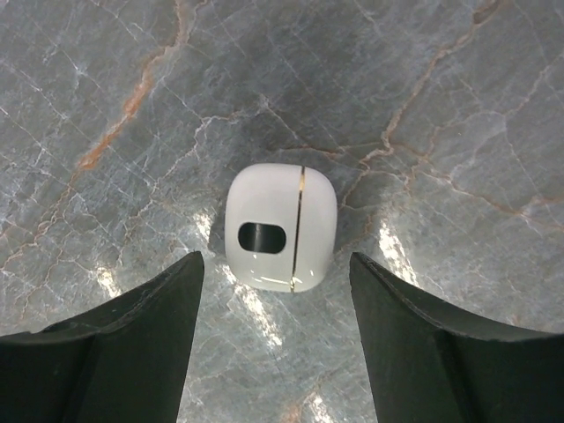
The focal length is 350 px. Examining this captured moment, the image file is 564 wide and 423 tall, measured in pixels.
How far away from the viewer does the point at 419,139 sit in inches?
5.57

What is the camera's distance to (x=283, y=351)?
17.7cm

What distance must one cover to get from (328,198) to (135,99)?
0.091 meters

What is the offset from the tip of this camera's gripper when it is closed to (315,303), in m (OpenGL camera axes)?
(0.019, -0.024, -0.018)

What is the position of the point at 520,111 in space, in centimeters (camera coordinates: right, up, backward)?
(9.5, 4.0, -13.5)

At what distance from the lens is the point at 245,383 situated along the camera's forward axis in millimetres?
184

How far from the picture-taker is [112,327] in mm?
73

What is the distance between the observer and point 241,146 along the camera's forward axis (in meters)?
0.148

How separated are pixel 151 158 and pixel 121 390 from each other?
104 mm

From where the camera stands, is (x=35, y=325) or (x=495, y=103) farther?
(x=35, y=325)

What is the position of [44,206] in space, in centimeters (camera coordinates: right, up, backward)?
(-11.3, 0.3, -16.3)

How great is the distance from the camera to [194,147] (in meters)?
0.149

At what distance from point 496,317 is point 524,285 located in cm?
2.0

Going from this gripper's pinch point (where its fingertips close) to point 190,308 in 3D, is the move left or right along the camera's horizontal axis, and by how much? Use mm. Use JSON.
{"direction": "left", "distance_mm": 31}

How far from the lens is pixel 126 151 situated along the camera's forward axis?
15.2cm

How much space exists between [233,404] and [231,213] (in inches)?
4.67

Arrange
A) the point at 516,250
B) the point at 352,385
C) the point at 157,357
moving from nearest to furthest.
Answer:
the point at 157,357 → the point at 516,250 → the point at 352,385

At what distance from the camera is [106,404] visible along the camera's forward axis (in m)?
0.067

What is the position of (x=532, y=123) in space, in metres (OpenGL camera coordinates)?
(0.101, 0.035, -0.136)

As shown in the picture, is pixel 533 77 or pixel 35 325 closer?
pixel 533 77

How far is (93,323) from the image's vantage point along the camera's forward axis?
76 millimetres

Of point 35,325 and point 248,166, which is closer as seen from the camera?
point 248,166

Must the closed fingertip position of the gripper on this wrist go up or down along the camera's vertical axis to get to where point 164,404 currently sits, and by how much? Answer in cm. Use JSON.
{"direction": "down", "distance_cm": 3.5}

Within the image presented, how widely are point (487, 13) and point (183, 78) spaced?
0.119 metres

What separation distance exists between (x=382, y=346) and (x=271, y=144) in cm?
8.9

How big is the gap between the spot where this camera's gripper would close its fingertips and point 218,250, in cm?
3.0

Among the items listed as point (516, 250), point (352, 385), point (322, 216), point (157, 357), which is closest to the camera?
point (157, 357)
